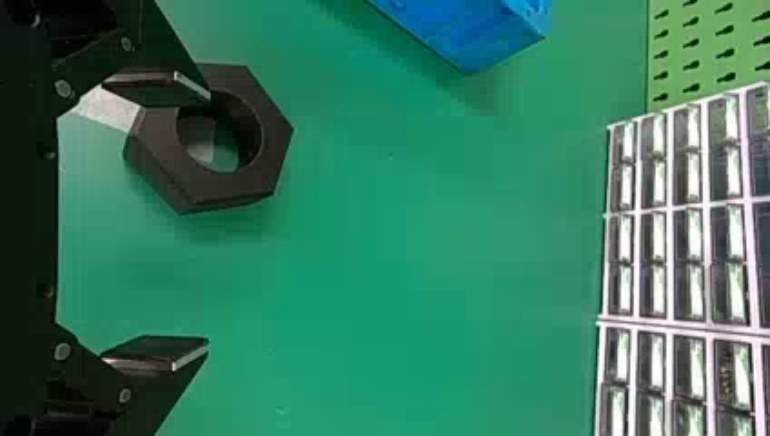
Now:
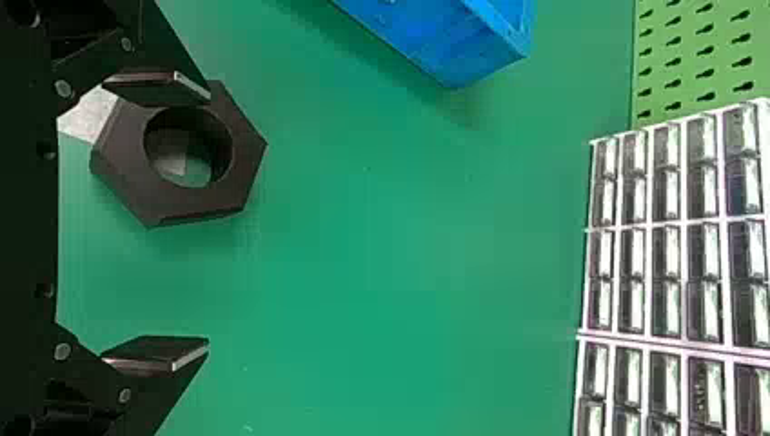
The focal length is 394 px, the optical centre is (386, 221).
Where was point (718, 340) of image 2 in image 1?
[744, 322]
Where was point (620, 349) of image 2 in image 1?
[642, 334]
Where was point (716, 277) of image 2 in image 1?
[741, 258]
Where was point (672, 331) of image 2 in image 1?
[696, 314]
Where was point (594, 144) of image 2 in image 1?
[611, 129]
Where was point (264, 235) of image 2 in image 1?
[290, 221]
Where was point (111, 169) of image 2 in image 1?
[145, 155]
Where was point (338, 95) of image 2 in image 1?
[358, 81]
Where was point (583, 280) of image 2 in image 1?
[603, 266]
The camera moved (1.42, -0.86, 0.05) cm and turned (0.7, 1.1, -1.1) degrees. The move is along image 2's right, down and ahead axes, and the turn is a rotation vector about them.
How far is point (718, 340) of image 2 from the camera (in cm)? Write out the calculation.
Same point in image 1: (744, 322)
Lens distortion: small
Corrected for the turn = (744, 322) rotated by (-0.7, -1.1, 1.1) degrees = (730, 332)
Shift in x = 730 - 718 = 12 px
Pixels from centre = 730 - 386 = 344 px
Depth = (focal length * move right - pixels from centre * move ahead) / shift = (394 * 1.42 - 344 * 0.05) / 12 = (559.48 - 17.2) / 12 = 542.28 / 12 = 45.2 cm
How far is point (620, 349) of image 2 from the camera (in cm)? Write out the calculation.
Same point in image 1: (642, 334)
Lens distortion: small
Corrected for the turn = (642, 334) rotated by (-0.7, -1.1, 1.1) degrees = (630, 343)
Shift in x = 630 - 620 = 10 px
Pixels from centre = 630 - 386 = 244 px
Depth = (focal length * move right - pixels from centre * move ahead) / shift = (394 * 1.42 - 244 * 0.05) / 10 = (559.48 - 12.2) / 10 = 547.28 / 10 = 54.7 cm
